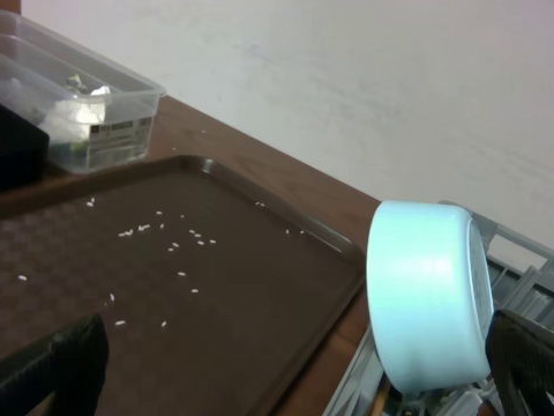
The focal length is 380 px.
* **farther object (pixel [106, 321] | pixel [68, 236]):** pixel [68, 236]
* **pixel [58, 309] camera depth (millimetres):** 283
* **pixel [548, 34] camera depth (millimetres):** 453
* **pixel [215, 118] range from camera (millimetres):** 734
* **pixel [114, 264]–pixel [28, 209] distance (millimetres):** 108
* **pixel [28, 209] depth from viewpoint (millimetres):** 365
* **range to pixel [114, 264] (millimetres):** 337
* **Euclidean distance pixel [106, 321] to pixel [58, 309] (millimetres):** 36
